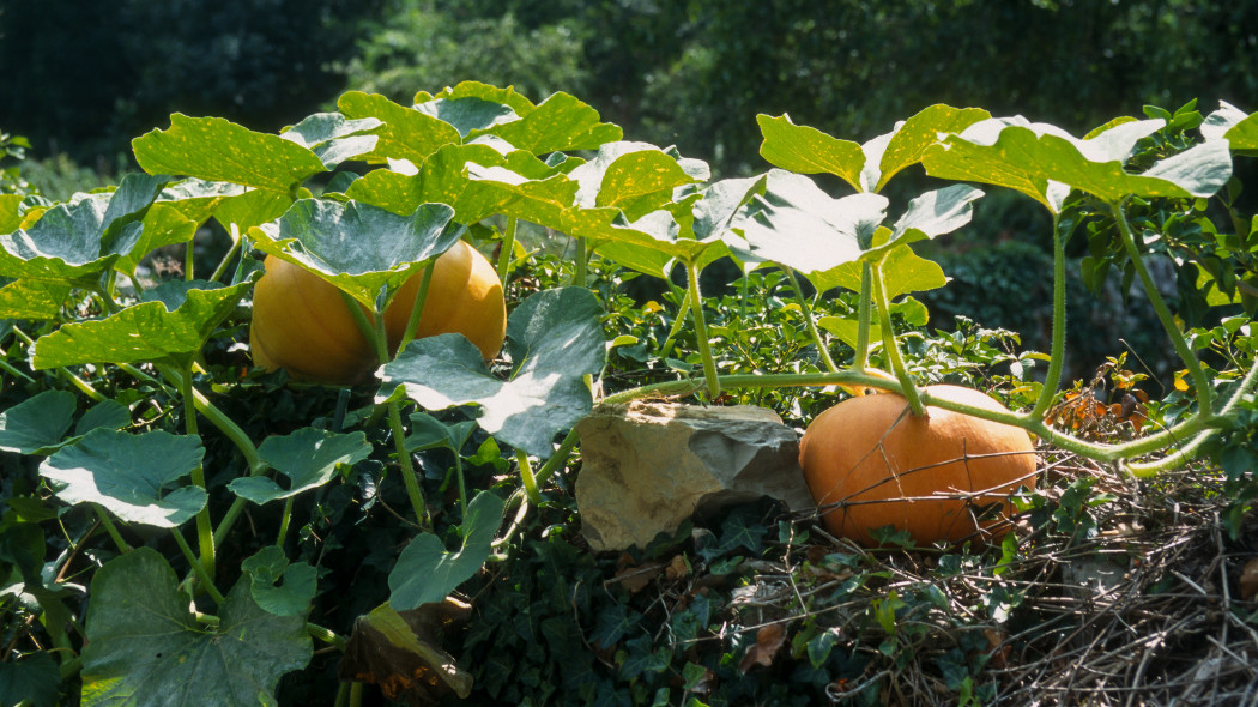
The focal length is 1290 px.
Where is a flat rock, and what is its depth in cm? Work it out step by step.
Pixel: (679, 469)
Edges: (576, 483), (798, 448)
Size in pixels = √((798 − 576)² + (483 − 448)²) = 225 px
Real size ≈ 28.2 cm
Distance = focal length × real size ÷ size in pixels = 1290 × 28.2 ÷ 225 = 161.7 cm
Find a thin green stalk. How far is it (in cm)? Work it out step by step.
Pixel: (198, 476)
Edges: (185, 368), (210, 574)
Size in pixels = √((210 − 185)² + (574 − 368)²) = 208 px
Real size ≈ 25.4 cm
Distance = focal length × real size ÷ size in pixels = 1290 × 25.4 ÷ 208 = 157.5 cm
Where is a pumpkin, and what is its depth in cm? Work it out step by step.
Pixel: (334, 336)
Edges: (249, 333), (501, 298)
Size in pixels = √((501 − 249)² + (333 − 298)²) = 254 px
Real size ≈ 35.3 cm
Distance = focal length × real size ÷ size in pixels = 1290 × 35.3 ÷ 254 = 179.3 cm
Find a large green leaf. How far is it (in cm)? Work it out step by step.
Pixel: (1074, 161)
Edges: (925, 153), (1229, 171)
Size in pixels = √((1229 − 925)² + (171 − 153)²) = 305 px
Real size ≈ 31.8 cm
Distance = focal length × real size ÷ size in pixels = 1290 × 31.8 ÷ 305 = 134.5 cm
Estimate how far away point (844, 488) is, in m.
1.641
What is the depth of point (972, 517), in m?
1.568
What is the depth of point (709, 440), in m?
1.616
